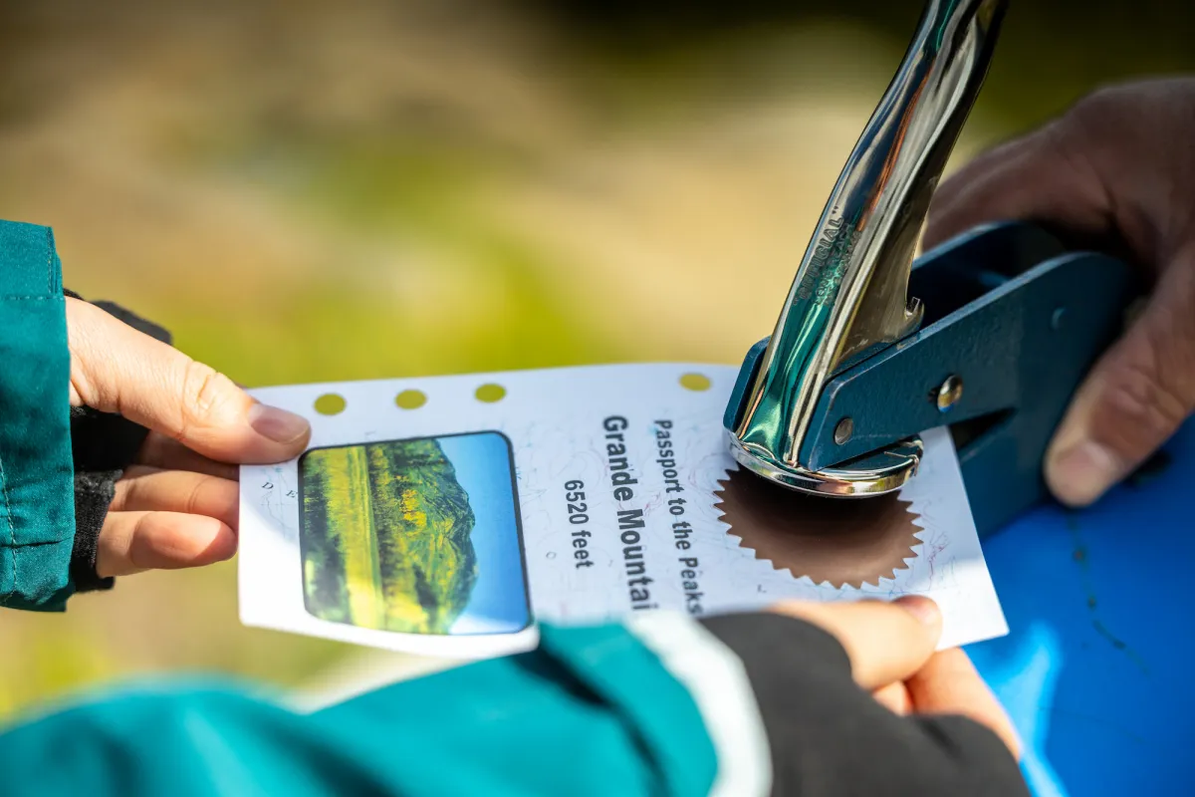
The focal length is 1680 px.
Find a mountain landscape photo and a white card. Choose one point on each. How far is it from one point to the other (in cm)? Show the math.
Mountain landscape photo: pixel (386, 537), depth ~ 39.6 cm
White card: pixel (569, 513), depth ~ 39.9 cm
Offset across the image ~ 4.3 cm
Depth offset = 39.9 - 39.6 = 0.3 cm
Total distance = sqrt(offset across the image**2 + depth offset**2) = sqrt(4.3**2 + 0.3**2) = 4.3 cm
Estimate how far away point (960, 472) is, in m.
0.41
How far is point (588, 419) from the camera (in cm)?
42.2
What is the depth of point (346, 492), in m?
0.40
